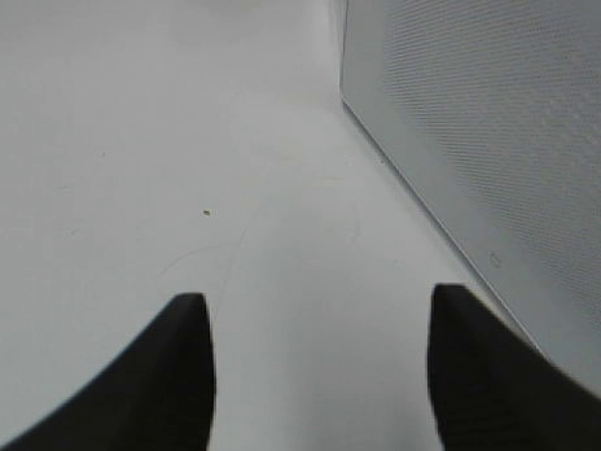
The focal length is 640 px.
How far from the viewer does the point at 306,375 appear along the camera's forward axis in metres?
0.378

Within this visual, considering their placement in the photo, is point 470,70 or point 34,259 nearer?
point 470,70

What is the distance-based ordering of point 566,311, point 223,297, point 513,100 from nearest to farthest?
point 513,100 < point 566,311 < point 223,297

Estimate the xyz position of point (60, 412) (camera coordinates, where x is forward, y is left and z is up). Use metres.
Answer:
(0.083, 0.030, -0.023)

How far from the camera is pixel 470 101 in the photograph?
32.9 centimetres

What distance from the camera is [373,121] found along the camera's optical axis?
44.6cm

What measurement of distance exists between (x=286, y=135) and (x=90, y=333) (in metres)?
0.194

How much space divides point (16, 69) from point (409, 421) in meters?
0.402

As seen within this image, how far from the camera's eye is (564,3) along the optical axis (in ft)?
0.806

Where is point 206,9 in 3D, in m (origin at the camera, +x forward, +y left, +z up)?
(0.555, 0.082, 0.189)

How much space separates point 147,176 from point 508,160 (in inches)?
10.01

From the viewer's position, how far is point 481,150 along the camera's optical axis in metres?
0.340

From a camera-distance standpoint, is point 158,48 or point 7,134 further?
point 158,48

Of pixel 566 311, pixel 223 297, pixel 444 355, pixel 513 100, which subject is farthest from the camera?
pixel 223 297

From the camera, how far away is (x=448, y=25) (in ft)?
1.046

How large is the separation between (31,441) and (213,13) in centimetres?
52.3

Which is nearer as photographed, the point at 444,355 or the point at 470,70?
the point at 444,355

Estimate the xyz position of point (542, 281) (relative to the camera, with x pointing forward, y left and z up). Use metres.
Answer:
(0.340, -0.129, -0.030)

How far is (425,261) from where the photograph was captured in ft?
1.371

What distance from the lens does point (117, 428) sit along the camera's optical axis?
0.256 feet

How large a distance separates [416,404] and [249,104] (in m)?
0.256

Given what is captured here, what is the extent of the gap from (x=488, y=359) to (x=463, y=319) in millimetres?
12

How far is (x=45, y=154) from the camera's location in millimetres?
470
